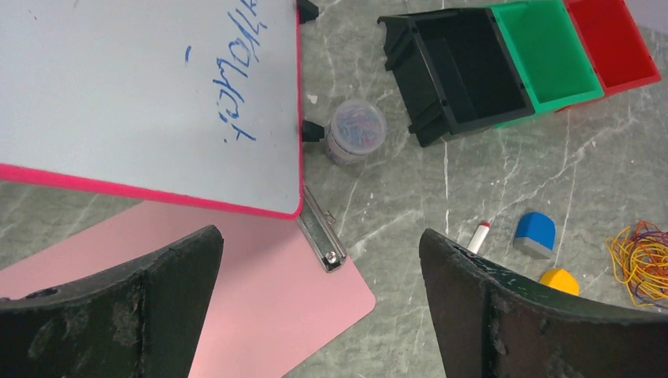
Hit the white marker at <483, 227> sideways toward the farthest side edge of the frame. Which way is that, right or left?
A) left B) right
A)
Gripper shoves the white marker at <483, 227> sideways, camera view: which way does it go, right or left?
A) right B) left
A)
